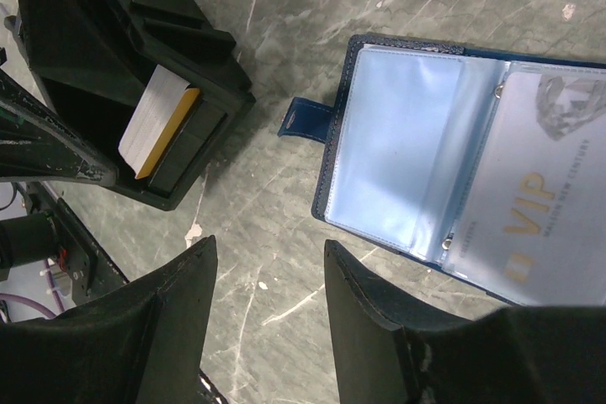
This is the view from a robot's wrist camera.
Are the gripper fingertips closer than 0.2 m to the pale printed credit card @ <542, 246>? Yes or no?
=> Yes
